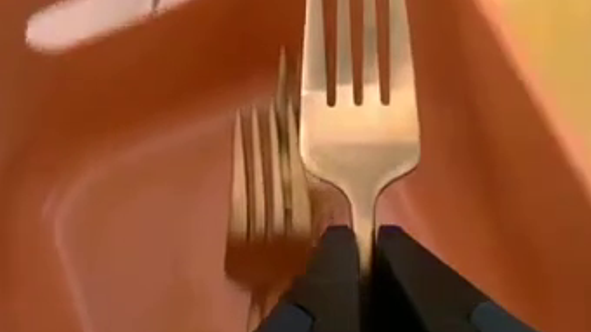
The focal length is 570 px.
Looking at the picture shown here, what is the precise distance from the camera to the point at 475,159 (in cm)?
14.2

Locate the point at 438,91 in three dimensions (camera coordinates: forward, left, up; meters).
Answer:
(0.148, -0.038, 0.020)

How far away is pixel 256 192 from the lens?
0.567ft

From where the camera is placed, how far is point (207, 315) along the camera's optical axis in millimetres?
176

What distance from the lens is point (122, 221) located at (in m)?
0.184

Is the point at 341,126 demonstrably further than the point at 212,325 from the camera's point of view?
No

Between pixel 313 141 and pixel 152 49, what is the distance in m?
0.078

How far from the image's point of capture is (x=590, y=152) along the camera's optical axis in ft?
0.616

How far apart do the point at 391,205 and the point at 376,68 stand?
76mm

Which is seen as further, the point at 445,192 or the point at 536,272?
the point at 445,192

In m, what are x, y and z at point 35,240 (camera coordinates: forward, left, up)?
(0.174, 0.080, -0.023)

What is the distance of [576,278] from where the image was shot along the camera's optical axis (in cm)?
12.1

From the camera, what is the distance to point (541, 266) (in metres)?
0.131

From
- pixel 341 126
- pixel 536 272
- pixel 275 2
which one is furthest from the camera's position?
pixel 275 2

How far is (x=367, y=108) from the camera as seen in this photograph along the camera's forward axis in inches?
4.40

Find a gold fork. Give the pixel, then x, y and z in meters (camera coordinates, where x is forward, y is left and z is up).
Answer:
[360,139], at (0.110, -0.013, 0.005)

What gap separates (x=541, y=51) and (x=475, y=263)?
0.086m

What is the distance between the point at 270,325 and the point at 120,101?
0.129m
